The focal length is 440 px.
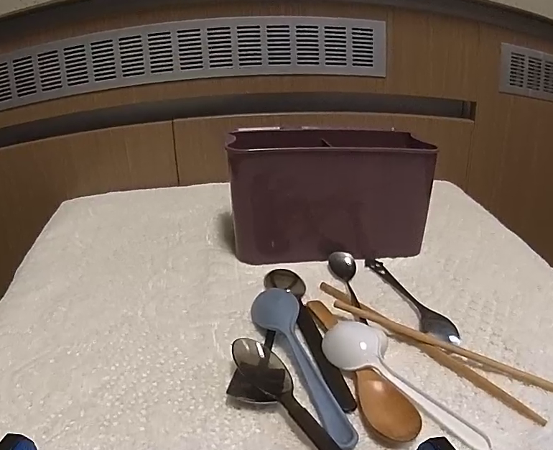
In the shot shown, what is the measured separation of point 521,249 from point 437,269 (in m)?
0.13

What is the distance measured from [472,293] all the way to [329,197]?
14.8 centimetres

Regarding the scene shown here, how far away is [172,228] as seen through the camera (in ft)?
1.51

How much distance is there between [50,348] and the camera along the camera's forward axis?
279mm

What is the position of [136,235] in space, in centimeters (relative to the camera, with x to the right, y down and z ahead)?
(-14.6, 0.9, 44.9)

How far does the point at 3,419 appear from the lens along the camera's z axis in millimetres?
213

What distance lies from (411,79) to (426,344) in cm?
42.6

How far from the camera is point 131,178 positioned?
0.59 meters

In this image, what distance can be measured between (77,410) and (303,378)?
142 millimetres

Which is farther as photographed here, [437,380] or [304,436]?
[437,380]

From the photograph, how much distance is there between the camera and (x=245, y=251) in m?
0.39

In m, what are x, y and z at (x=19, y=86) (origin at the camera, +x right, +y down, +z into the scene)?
(-0.337, -0.204, 0.509)

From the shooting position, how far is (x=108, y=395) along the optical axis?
0.24 m

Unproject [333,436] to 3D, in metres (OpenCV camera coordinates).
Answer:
(0.033, 0.111, 0.216)

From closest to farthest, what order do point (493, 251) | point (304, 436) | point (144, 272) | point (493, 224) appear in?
point (304, 436) → point (144, 272) → point (493, 251) → point (493, 224)

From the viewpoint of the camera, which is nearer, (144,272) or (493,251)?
(144,272)

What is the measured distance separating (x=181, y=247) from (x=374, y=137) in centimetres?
22.2

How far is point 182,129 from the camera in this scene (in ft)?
1.89

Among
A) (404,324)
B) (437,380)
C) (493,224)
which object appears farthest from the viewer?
(493,224)

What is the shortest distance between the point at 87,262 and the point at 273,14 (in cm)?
38.4

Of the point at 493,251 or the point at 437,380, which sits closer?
the point at 437,380

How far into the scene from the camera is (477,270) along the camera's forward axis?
0.39 meters

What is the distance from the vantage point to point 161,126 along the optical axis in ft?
1.87
